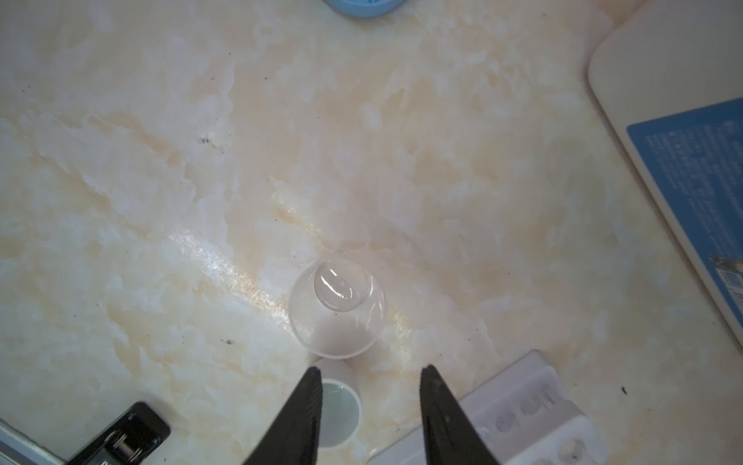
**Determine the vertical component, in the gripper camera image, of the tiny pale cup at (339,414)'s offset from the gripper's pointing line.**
It's 8.9 centimetres down.

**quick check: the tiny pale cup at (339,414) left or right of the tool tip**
Going by the photo, left.

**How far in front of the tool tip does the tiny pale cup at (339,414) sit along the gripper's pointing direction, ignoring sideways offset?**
I'd say 4.1 centimetres.

